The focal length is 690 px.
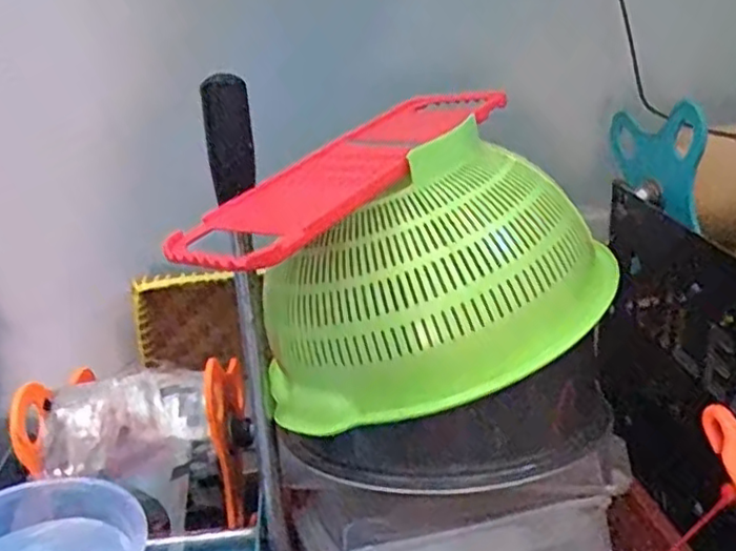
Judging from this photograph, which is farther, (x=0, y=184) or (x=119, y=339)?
(x=119, y=339)

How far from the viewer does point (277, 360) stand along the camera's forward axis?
43.5cm

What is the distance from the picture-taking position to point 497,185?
401 mm

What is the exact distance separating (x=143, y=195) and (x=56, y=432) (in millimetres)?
248

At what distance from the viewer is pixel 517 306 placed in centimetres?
38.1

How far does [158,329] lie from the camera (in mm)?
723

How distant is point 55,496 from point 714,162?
20.08 inches

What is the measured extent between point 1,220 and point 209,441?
24.9cm

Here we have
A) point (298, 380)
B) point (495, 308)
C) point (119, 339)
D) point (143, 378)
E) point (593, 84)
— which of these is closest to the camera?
point (495, 308)

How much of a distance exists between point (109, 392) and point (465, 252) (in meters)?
0.31

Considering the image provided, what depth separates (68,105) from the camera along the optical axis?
0.39 metres

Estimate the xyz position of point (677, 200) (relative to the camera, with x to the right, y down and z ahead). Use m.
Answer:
(0.237, -0.058, 0.531)

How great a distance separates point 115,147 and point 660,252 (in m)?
0.43

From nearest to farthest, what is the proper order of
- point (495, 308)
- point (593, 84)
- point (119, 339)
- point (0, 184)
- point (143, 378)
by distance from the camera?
point (495, 308) → point (0, 184) → point (143, 378) → point (593, 84) → point (119, 339)

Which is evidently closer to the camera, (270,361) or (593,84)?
(270,361)

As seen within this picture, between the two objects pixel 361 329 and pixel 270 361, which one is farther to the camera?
pixel 270 361

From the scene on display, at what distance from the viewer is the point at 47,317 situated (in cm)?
81.8

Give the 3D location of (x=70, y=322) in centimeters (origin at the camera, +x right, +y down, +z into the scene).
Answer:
(-36.8, 5.8, 86.0)

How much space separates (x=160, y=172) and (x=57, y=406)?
0.23 metres

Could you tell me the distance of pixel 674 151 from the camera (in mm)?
527

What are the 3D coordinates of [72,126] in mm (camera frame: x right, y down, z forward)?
(-183, -92, 429)

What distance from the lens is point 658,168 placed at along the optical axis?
0.56m

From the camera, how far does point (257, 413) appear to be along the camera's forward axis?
1.465ft
